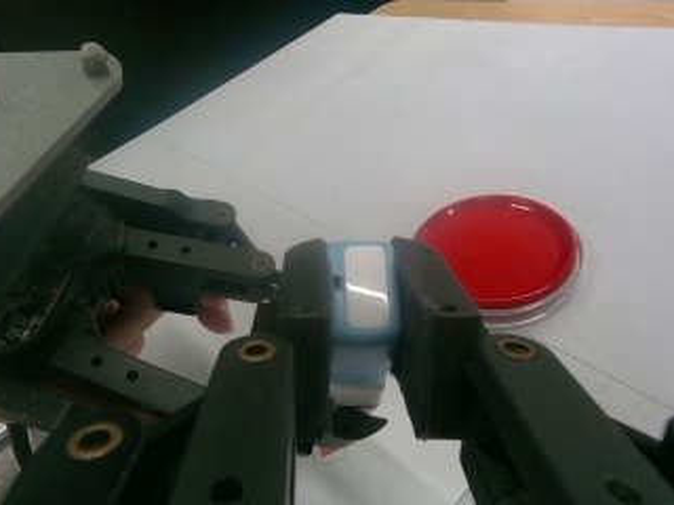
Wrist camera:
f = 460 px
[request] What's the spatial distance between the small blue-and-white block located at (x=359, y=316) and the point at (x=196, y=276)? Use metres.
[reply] about 0.069 m
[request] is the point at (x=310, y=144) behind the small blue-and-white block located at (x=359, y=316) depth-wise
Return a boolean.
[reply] true
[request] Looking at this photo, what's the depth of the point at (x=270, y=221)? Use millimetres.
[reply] about 314 mm
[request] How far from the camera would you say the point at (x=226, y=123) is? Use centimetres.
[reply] about 44.1 cm
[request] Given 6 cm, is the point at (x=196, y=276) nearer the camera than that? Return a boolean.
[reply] false
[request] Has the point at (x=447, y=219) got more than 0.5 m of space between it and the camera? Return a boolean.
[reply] false
